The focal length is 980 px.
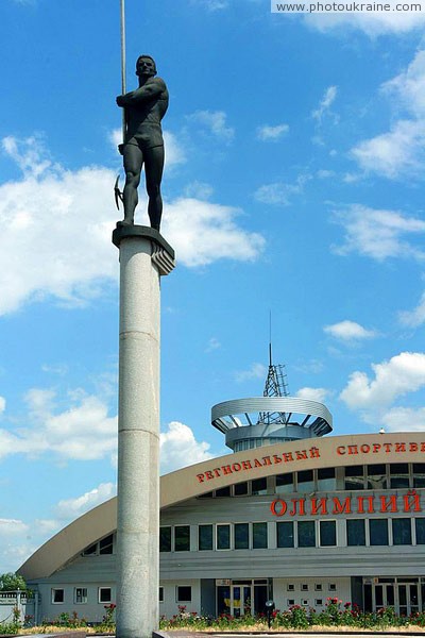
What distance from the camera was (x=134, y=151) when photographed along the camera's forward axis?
2455 centimetres

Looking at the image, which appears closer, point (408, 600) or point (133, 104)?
point (133, 104)

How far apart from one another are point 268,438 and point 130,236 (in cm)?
3573

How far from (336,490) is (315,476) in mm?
1193

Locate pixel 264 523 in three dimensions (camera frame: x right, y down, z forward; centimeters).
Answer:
(248, 983, 4734)

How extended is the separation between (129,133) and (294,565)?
90.8ft

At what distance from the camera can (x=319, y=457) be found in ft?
149

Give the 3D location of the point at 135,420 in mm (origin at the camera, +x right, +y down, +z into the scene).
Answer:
(-1744, 2298, 22297)

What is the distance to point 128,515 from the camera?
2175 centimetres

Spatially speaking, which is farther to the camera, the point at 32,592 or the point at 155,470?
the point at 32,592

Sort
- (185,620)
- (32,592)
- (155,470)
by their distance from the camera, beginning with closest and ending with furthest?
1. (155,470)
2. (185,620)
3. (32,592)

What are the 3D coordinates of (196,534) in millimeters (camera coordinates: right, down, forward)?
(-804, 10509, 48094)

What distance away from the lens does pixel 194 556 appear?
47.9 metres

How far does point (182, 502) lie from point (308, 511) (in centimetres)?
628

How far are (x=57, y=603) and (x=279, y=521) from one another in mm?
12138

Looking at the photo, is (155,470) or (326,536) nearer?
(155,470)

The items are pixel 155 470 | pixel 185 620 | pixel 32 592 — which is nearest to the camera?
pixel 155 470

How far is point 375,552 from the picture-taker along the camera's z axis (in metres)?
45.6

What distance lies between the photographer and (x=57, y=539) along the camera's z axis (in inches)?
1943

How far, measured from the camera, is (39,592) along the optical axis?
4994cm

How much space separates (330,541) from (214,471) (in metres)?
6.40

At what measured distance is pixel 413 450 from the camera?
44156 millimetres

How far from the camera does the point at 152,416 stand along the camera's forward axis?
22.8m
